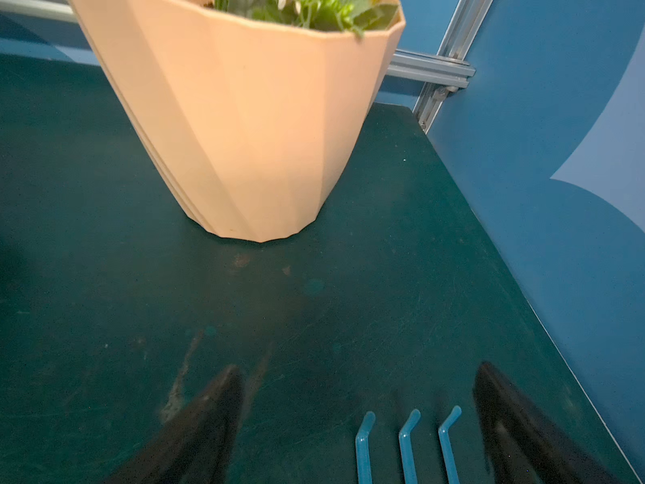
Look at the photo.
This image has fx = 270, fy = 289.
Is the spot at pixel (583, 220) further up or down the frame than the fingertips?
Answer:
up
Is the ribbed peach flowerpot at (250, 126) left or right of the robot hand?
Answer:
left
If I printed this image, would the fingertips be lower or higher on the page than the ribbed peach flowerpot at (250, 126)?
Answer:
lower
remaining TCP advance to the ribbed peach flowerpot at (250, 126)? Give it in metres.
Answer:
0.090
